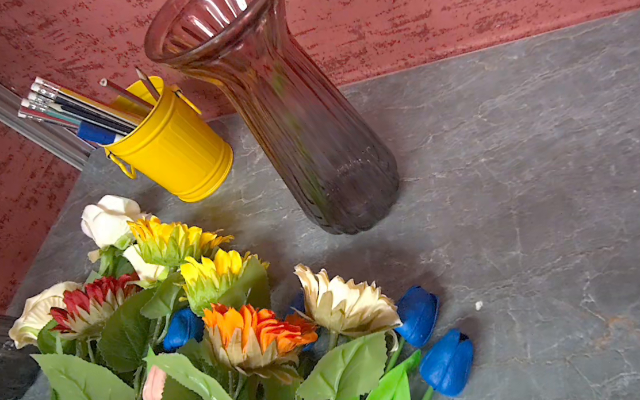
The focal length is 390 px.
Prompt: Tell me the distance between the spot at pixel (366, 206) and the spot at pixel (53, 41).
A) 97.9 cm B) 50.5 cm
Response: B

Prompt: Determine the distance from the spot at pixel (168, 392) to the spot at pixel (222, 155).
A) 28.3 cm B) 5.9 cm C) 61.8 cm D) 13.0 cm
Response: A

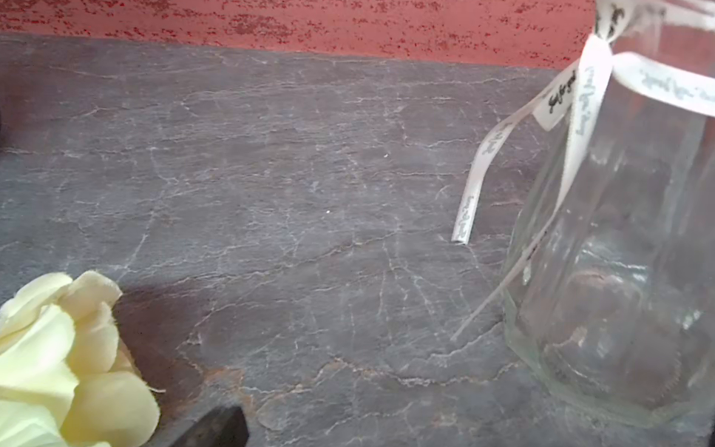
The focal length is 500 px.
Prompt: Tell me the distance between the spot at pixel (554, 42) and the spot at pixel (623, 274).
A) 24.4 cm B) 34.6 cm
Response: B

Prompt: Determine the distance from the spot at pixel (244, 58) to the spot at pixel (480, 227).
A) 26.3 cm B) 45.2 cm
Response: A

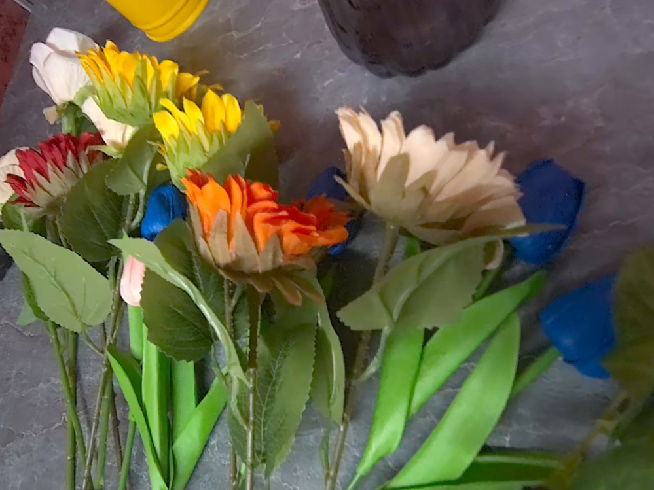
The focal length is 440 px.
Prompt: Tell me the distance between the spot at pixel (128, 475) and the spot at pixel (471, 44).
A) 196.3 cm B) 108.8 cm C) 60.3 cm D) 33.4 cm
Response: D

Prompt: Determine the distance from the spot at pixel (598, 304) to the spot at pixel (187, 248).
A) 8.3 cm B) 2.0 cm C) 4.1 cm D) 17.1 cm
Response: D

